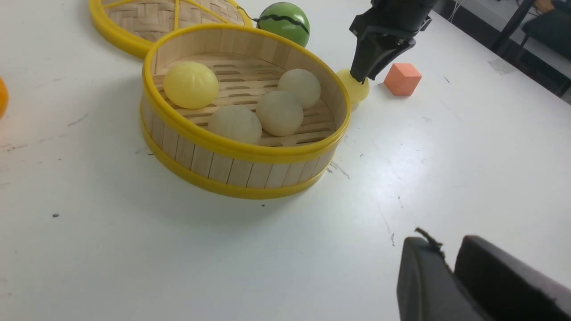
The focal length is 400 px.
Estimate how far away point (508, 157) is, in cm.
59.3
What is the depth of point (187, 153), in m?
0.370
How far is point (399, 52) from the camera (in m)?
0.493
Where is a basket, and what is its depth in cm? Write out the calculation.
Pixel: (238, 170)
Edges: (142, 93), (345, 131)
Size in the image = sqrt((345 - 142)^2 + (131 - 93)^2) = 207 px
Actual size ≈ 19.7 cm
Depth = focal length * actual size / size in the image = 400 * 19.7 / 207 = 38.1 cm
